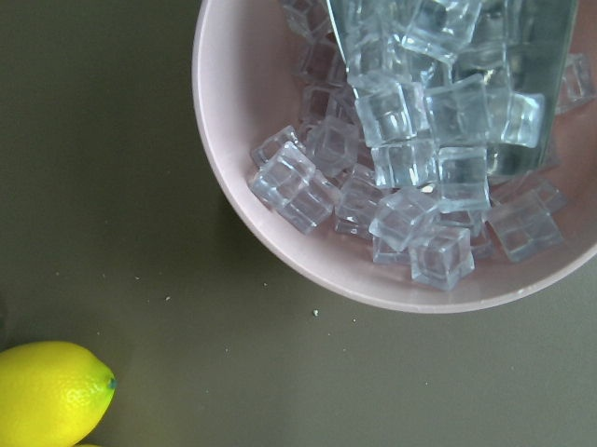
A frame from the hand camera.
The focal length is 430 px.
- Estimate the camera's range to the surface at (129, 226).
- The surface at (129, 226) lies at roughly 29.3 cm from the camera.
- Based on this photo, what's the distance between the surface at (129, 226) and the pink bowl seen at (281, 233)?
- The distance separating the surface at (129, 226) and the pink bowl seen at (281, 233) is roughly 13.8 cm.
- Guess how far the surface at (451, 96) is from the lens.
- Looking through the camera, the surface at (451, 96) is about 18.5 cm away.
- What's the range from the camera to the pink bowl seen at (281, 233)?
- From the lens, the pink bowl seen at (281, 233) is about 20.6 cm away.
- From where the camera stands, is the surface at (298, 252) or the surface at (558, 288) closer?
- For the surface at (298, 252) versus the surface at (558, 288), closer to the camera is the surface at (298, 252).
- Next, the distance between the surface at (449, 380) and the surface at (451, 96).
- A straight line from the surface at (449, 380) to the surface at (451, 96) would be 19.2 cm long.
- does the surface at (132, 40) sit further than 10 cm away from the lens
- yep
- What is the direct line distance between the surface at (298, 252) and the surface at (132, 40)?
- Taking depth into account, the surface at (298, 252) and the surface at (132, 40) are 19.4 cm apart.
